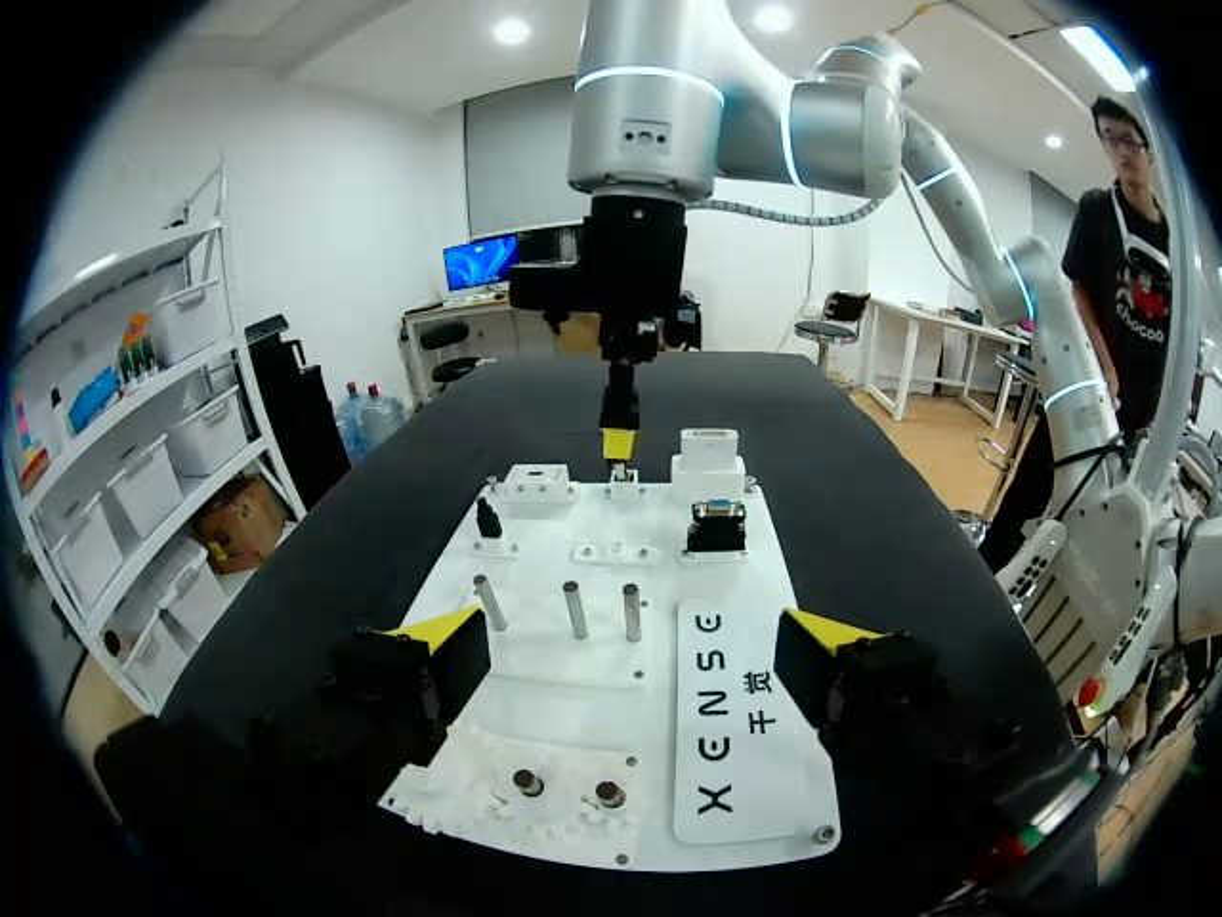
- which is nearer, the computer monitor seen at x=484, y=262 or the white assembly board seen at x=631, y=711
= white assembly board
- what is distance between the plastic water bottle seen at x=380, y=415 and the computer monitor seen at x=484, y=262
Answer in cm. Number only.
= 161.6
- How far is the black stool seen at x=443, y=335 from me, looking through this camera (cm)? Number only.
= 199.3
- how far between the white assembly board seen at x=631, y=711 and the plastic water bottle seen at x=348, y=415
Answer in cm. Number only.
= 205.3
